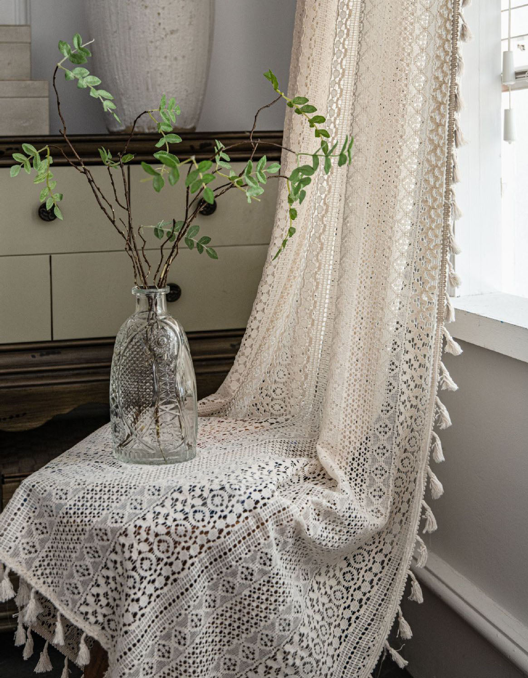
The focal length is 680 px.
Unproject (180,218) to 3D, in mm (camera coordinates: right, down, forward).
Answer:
(-168, -241, 1375)

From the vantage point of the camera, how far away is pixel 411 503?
1033 mm

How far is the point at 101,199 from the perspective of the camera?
134 centimetres

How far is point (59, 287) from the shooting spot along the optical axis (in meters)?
1.33

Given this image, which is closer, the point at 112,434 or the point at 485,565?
the point at 112,434

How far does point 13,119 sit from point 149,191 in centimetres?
29

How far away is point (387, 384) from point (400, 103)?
421mm

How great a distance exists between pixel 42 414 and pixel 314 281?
0.58 m

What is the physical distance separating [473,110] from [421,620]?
3.31 ft

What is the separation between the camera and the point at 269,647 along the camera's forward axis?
883 mm

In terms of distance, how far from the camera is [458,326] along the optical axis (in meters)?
1.26

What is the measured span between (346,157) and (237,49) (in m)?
1.02

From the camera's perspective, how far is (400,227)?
3.41 feet

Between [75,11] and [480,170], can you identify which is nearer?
[480,170]

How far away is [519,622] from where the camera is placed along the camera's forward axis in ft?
3.77

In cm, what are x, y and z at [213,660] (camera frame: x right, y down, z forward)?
(-6, 41, 88)

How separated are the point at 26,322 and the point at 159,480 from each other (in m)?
0.55

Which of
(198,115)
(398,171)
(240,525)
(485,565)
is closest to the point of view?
(240,525)

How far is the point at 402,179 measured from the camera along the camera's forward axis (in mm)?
1033

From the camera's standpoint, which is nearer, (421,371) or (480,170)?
(421,371)

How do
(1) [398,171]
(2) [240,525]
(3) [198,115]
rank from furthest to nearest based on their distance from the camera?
(3) [198,115] > (1) [398,171] > (2) [240,525]

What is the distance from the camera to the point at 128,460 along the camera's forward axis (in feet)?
3.26

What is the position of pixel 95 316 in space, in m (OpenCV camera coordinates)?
(-0.33, -0.05, 1.36)
